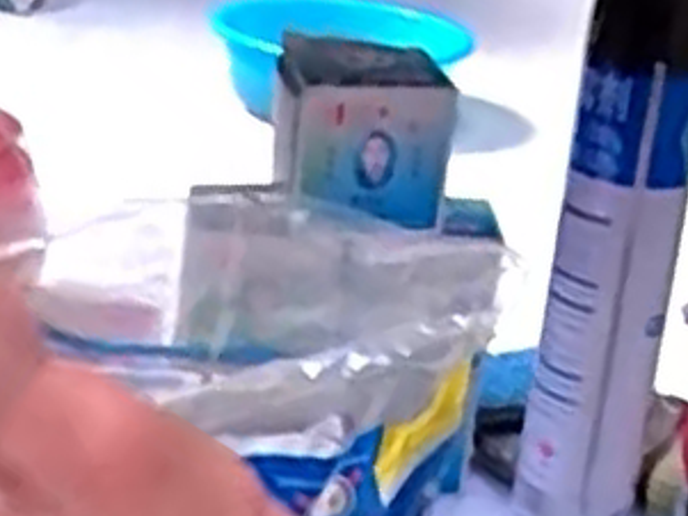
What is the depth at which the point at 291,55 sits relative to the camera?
816 millimetres

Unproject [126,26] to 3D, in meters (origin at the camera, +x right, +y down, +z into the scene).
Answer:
(-0.420, -0.447, 2.870)

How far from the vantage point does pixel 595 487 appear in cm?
82.8

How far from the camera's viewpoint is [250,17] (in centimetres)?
217.8

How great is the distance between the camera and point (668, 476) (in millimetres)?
865

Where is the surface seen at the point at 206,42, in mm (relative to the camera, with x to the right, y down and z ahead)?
(-261, -409, 2824)

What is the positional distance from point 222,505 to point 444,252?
0.50m

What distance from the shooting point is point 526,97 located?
240.7 cm

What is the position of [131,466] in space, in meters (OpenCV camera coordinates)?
(-0.026, 0.026, 0.181)

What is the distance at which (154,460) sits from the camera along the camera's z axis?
184 mm

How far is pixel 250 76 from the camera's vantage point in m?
2.02

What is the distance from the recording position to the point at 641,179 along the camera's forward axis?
2.447 feet

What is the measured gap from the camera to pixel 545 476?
819 mm

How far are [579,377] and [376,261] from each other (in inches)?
6.33

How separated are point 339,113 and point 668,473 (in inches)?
11.44
